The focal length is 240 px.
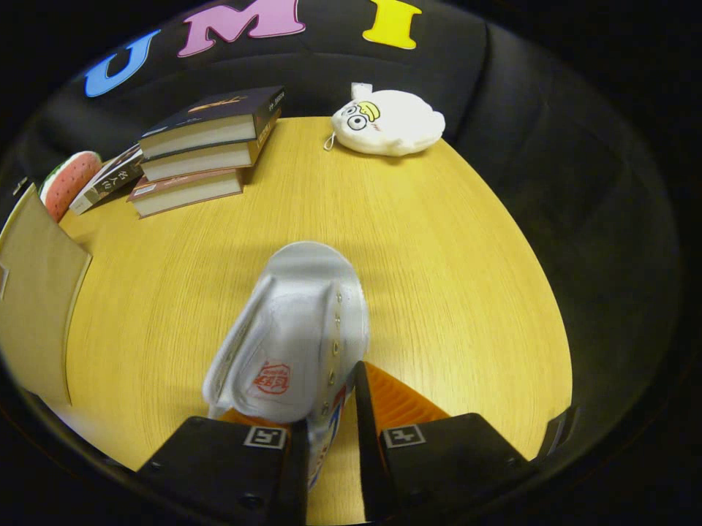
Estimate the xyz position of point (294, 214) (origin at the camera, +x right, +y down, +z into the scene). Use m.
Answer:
(-0.065, -0.065, 0.267)

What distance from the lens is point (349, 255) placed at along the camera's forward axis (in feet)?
0.769

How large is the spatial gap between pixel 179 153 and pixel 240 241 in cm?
15.6

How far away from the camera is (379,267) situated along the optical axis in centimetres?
22.8

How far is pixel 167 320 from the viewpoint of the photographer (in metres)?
0.178

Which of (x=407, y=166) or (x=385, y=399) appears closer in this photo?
(x=385, y=399)

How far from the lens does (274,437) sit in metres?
0.056

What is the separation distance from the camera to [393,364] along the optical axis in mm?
172

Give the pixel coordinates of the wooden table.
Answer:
[446,277]

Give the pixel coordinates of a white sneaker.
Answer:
(295,329)

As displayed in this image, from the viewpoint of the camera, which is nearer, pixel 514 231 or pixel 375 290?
pixel 375 290

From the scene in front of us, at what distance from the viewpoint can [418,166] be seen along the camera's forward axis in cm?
35.3

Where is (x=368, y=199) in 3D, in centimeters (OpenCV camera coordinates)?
(2.2, -9.0, 28.9)

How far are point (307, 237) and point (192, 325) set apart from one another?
6.07 inches

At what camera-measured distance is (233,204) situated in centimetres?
27.5

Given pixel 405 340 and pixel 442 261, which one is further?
pixel 442 261

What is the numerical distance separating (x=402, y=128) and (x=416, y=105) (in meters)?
0.082

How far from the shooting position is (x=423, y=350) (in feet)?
0.590

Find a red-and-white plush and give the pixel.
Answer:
(69, 179)

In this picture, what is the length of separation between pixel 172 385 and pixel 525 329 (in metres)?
0.346

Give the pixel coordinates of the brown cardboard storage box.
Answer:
(32, 300)

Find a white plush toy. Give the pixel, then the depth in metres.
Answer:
(388, 123), 0.297 metres
